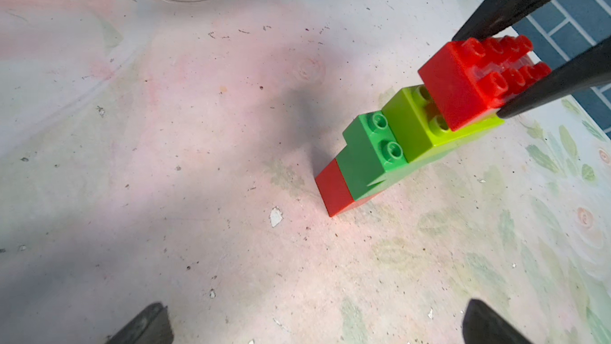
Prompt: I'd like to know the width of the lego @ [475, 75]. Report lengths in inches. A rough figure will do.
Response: 1 inch.

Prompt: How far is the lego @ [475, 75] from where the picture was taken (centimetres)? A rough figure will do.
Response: 12 centimetres.

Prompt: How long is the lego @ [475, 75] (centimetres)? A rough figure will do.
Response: 5 centimetres.

